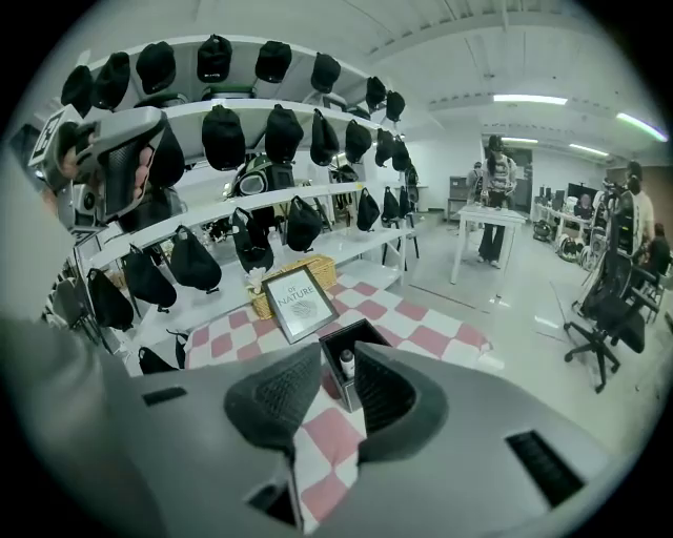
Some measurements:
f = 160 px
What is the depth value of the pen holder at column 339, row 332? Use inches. 9.3
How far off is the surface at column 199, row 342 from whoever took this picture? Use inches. 14.6
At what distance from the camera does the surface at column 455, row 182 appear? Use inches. 124.8
